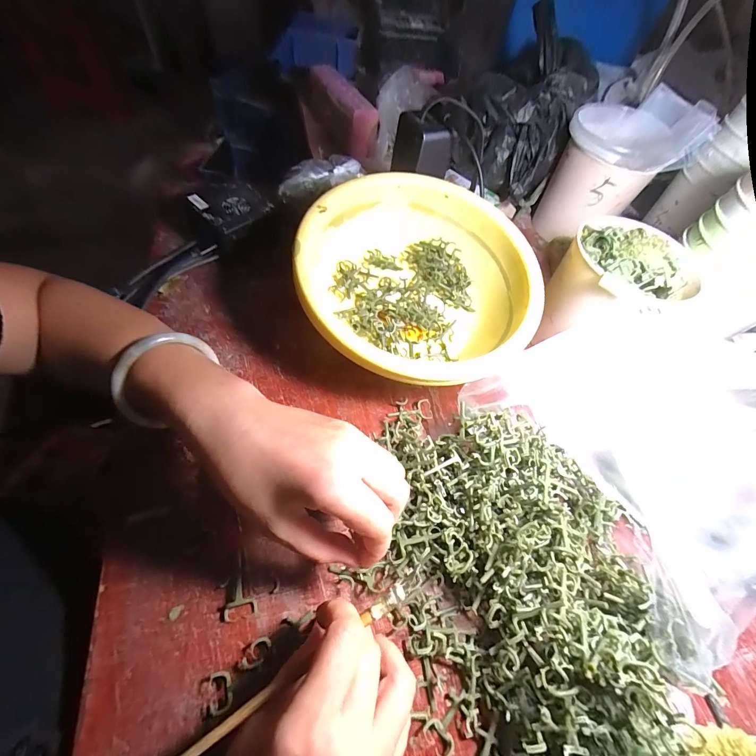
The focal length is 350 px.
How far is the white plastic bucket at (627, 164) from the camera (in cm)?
45.9
